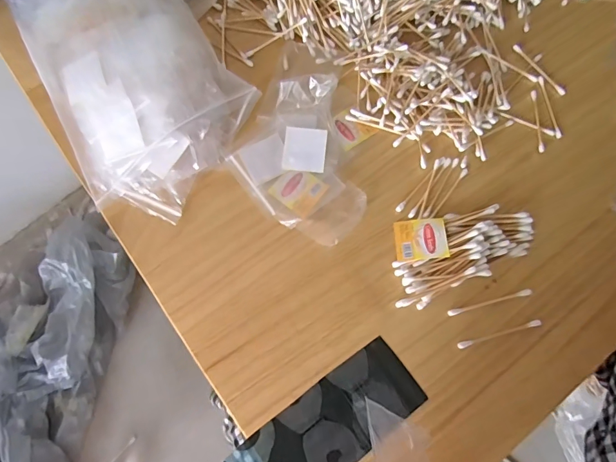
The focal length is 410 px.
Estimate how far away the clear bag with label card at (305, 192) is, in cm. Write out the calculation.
Endpoints: (245, 143), (351, 231)
Actual span ≈ 12.6 cm
Apparent span = √((351 - 245)² + (231 - 143)²) = 138 px
Distance = focal length × actual span / apparent span = 410 × 12.6 / 138 = 37.4 cm
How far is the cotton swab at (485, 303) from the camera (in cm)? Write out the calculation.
Endpoints: (447, 313), (532, 291)
Actual span ≈ 7.3 cm
Apparent span = √((532 - 447)² + (313 - 291)²) = 88 px
Distance = focal length × actual span / apparent span = 410 × 7.3 / 88 = 34.0 cm
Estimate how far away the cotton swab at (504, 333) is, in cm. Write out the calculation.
Endpoints: (457, 347), (541, 322)
Actual span ≈ 7.2 cm
Apparent span = √((541 - 457)² + (347 - 322)²) = 88 px
Distance = focal length × actual span / apparent span = 410 × 7.2 / 88 = 33.5 cm
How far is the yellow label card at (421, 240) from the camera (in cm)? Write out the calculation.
Endpoints: (394, 240), (447, 241)
Actual span ≈ 4.6 cm
Apparent span = √((447 - 394)² + (241 - 240)²) = 53 px
Distance = focal length × actual span / apparent span = 410 × 4.6 / 53 = 35.6 cm
